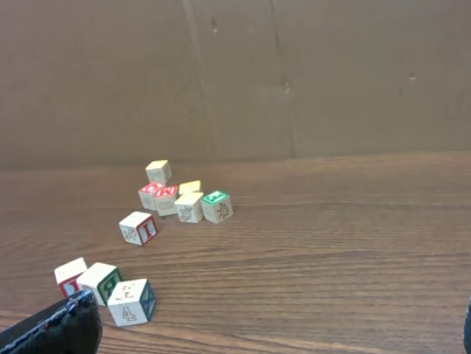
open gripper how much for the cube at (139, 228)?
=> 4.5cm, roughly.
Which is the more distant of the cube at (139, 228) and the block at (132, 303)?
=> The cube is more distant.
